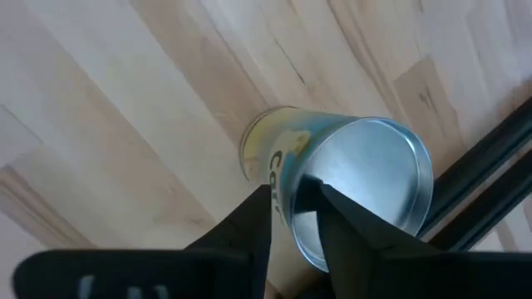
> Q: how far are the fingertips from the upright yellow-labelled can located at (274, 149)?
2.7cm.
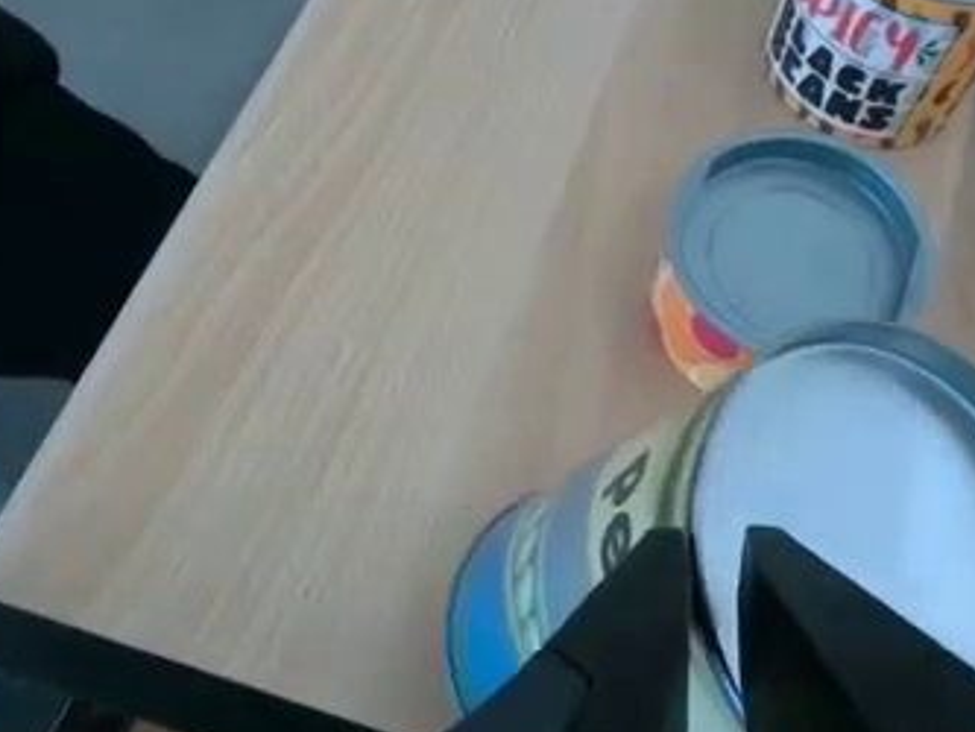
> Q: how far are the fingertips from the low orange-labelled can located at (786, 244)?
13.1cm.
